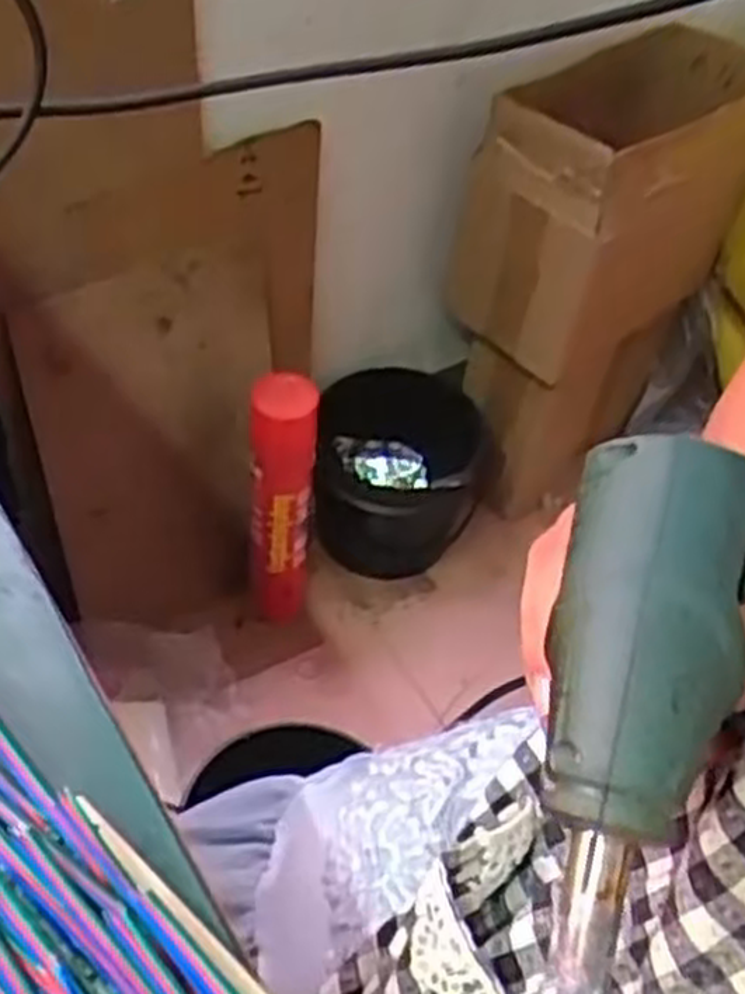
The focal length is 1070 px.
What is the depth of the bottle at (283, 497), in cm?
117.6
